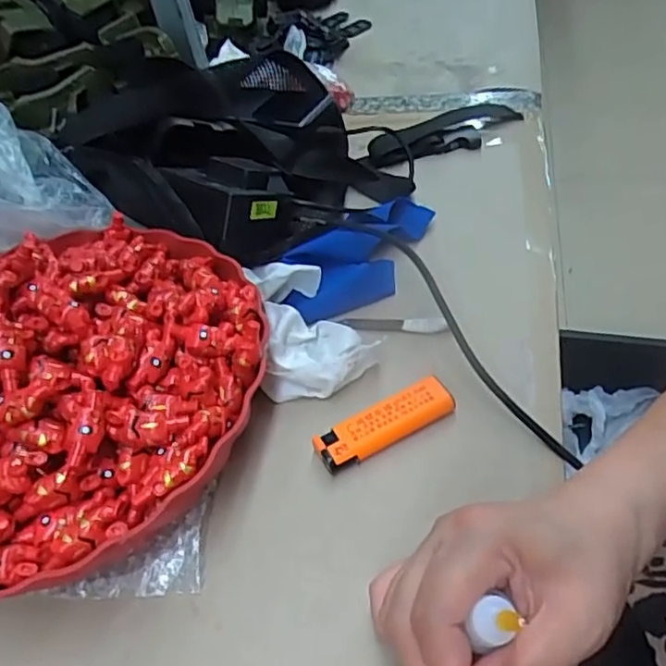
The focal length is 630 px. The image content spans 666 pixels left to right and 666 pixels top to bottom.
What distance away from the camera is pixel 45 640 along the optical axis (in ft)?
0.991

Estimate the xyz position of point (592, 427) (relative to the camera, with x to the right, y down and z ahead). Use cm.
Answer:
(45.9, 16.8, 110.8)

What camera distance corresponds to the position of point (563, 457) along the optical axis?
1.094 ft

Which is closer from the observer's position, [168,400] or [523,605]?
[523,605]

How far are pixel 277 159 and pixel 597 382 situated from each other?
32.94 inches

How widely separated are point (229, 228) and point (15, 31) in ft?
1.443

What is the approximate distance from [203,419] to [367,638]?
12.6 cm

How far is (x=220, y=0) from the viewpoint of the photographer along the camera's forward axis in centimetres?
78.2

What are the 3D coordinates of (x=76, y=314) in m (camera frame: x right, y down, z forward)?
(-0.135, -0.010, 0.328)

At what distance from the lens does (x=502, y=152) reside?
53.9 cm

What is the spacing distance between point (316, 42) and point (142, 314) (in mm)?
518

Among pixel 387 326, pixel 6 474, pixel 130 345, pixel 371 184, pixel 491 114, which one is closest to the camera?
pixel 6 474

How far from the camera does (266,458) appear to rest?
0.356 m

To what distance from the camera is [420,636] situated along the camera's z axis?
23.1 centimetres

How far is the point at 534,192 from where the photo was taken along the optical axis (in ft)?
1.675

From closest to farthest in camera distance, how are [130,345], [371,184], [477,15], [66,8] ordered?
[130,345], [371,184], [66,8], [477,15]

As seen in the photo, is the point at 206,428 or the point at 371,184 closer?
the point at 206,428

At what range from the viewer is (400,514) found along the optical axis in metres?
0.319

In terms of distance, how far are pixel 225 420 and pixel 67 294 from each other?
0.112m

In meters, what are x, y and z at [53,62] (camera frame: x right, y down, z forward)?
(-0.284, -0.274, 0.635)

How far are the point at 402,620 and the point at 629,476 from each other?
11.7 centimetres

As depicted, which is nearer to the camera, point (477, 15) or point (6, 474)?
point (6, 474)

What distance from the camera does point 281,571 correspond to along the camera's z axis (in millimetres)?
308
